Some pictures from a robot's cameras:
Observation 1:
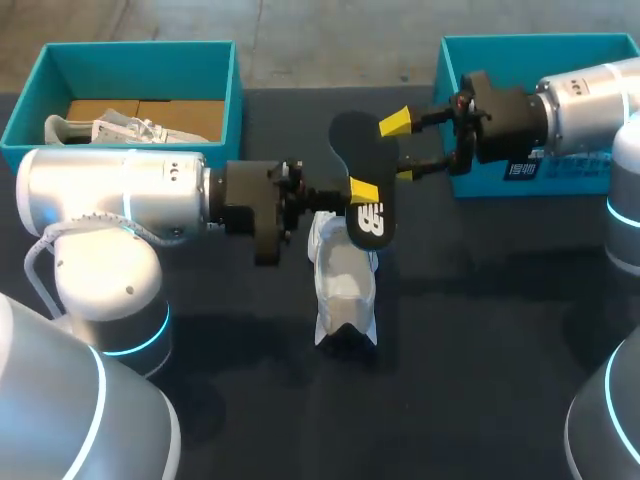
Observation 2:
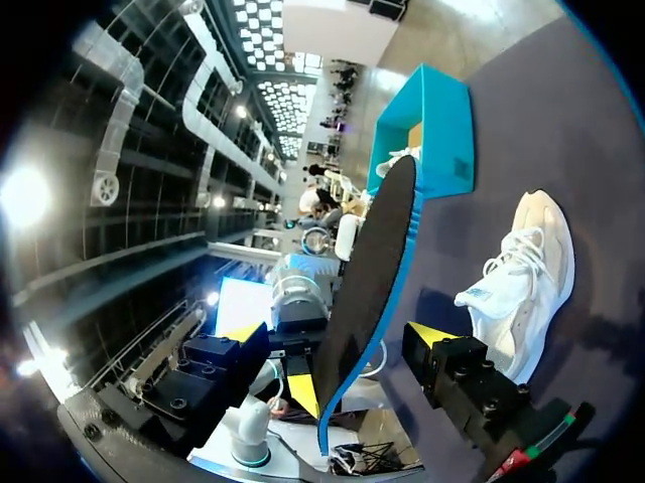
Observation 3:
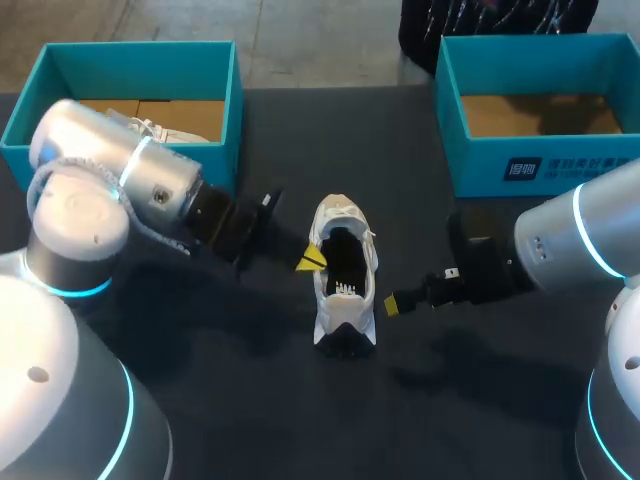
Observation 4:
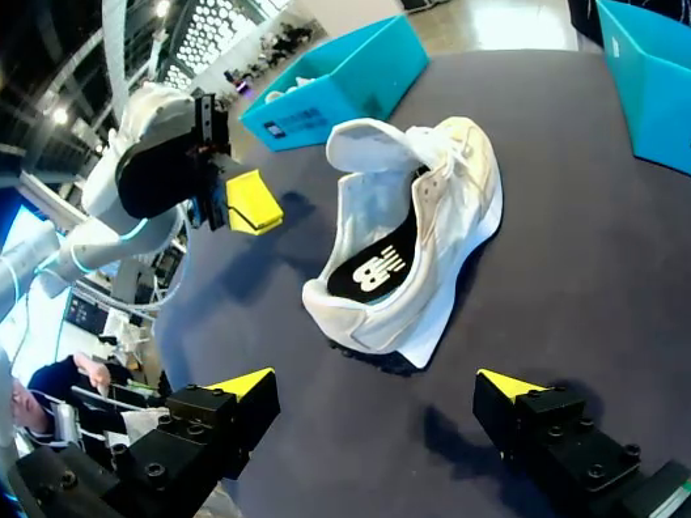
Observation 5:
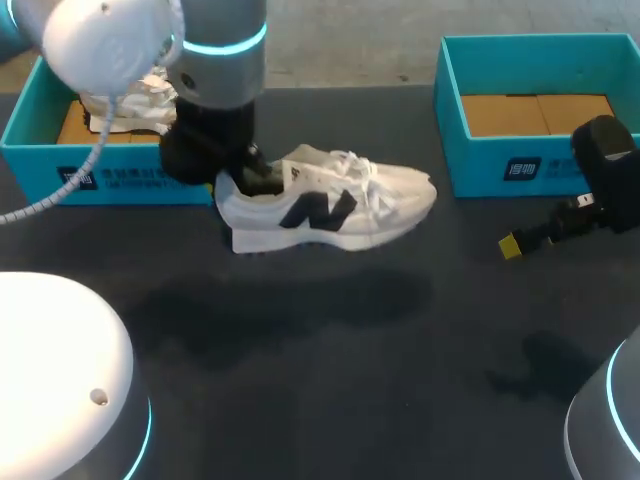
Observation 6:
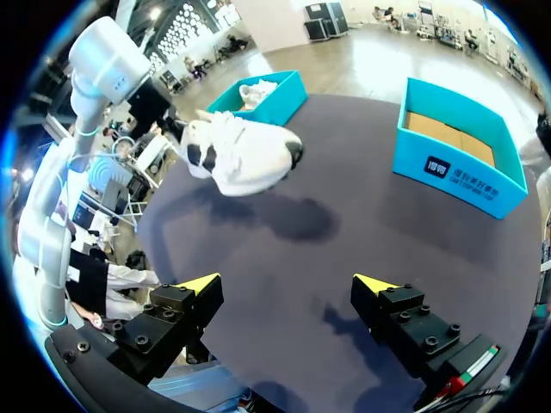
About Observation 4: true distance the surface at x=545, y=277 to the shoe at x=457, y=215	0.10 m
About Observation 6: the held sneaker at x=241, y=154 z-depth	0.21 m
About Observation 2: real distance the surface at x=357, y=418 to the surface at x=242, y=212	7.68 m
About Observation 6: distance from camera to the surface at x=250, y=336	0.34 m
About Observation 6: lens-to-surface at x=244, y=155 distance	0.21 m
